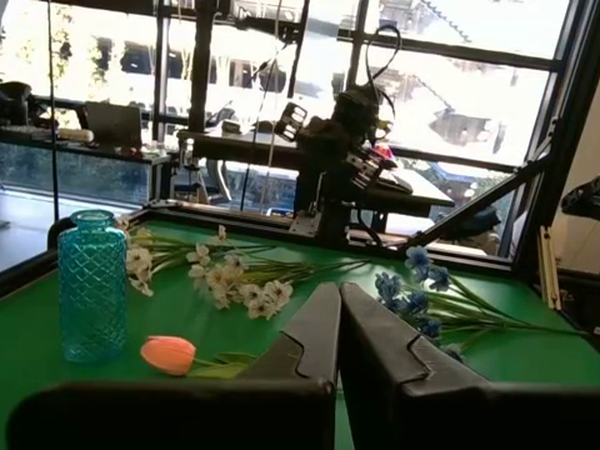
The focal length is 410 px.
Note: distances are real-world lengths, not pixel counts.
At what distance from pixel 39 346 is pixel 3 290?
129mm

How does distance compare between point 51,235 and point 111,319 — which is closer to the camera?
point 111,319

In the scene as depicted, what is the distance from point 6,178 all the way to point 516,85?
445.8cm

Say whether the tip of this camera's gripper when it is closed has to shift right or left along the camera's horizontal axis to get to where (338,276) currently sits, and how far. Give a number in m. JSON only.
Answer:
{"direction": "right", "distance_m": 0.051}

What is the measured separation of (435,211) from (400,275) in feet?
1.71

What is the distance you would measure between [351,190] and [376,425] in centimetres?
67.5

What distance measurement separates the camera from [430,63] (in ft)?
11.20

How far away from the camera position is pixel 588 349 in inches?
20.88

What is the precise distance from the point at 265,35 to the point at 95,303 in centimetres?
121.5

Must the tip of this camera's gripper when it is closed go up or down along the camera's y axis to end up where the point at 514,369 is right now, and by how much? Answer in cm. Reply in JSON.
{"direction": "down", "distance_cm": 14.7}

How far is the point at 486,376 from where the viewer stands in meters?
0.44

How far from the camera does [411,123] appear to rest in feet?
11.75

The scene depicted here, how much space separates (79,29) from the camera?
11.027 ft

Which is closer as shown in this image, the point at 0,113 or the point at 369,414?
the point at 369,414

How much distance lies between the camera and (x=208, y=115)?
4.130 feet

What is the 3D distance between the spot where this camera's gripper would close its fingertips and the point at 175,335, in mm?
374

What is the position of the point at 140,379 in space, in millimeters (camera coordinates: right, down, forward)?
(-144, 139, 363)

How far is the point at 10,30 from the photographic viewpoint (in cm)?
326.9

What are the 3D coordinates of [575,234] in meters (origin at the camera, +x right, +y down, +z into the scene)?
(2.393, 0.081, 3.475)

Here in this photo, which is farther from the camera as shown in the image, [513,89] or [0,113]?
[513,89]

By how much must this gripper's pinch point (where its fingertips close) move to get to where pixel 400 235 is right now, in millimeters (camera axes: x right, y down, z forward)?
(205, 3, 759)

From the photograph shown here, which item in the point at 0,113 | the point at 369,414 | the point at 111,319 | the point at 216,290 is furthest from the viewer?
the point at 0,113

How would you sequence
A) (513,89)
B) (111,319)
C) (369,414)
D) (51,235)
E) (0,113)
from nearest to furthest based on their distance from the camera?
(369,414) → (111,319) → (51,235) → (0,113) → (513,89)

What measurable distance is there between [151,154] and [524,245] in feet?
6.95

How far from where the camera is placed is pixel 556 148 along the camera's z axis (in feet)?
2.29

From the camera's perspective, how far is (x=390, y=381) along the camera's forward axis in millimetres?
68

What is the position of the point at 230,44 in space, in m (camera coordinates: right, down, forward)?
(-0.217, -0.564, 1.269)
